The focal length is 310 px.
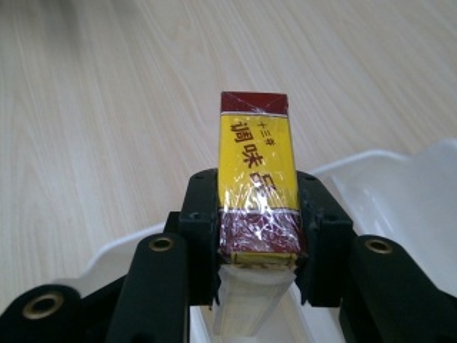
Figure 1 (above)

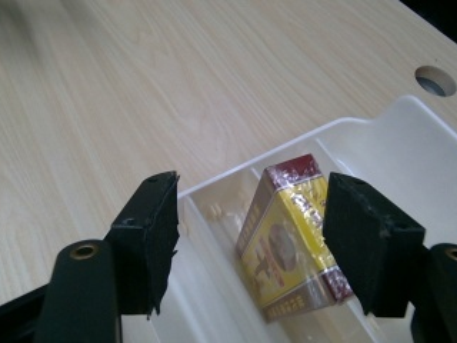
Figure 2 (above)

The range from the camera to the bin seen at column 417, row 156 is two hundred twenty-eight millimetres.
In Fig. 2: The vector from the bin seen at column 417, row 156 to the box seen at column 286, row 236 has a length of one hundred forty-eight millimetres.
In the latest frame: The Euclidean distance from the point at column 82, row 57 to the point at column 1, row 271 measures two hundred nineteen millimetres.
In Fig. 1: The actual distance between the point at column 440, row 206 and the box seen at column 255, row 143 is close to one hundred sixty-nine millimetres.
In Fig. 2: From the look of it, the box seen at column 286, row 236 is one hundred thirty-nine millimetres from the camera.
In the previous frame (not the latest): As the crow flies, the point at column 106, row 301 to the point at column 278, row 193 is fifty millimetres.
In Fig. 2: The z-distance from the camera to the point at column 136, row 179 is two hundred sixty millimetres.
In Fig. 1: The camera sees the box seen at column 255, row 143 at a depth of ninety-seven millimetres.
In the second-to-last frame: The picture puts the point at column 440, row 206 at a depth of two hundred two millimetres.
